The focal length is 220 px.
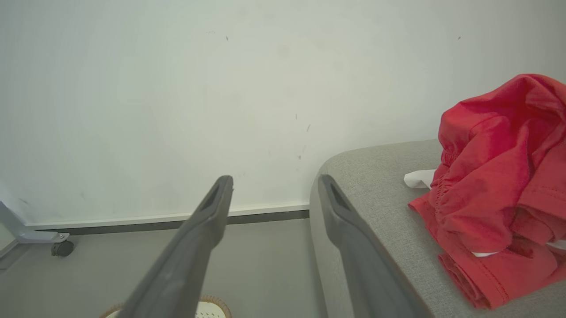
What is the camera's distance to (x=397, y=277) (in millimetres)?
61

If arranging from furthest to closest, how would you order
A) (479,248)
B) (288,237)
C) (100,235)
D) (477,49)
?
(100,235), (288,237), (477,49), (479,248)

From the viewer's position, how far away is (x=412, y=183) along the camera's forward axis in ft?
1.089

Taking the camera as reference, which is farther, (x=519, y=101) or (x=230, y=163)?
(x=230, y=163)

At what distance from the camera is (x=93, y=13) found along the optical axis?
48.0 cm

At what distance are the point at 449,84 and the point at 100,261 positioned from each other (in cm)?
123.1

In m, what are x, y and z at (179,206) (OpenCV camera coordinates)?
(-0.370, 0.112, 0.784)

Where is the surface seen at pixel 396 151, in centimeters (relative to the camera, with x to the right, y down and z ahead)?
(24.1, -5.1, 44.8)

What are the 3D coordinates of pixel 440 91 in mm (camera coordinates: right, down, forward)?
(418, -222, 552)

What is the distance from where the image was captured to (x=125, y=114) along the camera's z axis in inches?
23.91

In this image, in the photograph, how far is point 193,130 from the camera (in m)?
0.630

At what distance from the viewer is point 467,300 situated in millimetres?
197

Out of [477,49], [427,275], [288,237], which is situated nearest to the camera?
[427,275]

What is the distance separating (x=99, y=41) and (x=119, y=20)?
0.078m

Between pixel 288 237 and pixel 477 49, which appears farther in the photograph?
pixel 288 237

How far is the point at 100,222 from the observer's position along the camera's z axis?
0.827 metres

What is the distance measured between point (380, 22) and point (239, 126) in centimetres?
42.8

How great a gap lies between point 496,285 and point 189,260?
0.802 feet

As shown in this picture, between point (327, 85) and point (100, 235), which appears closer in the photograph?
point (327, 85)

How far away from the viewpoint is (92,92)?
1.893ft

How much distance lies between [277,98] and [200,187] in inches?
15.63

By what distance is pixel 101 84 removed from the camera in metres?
0.566

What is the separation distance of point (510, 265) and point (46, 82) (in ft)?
3.250
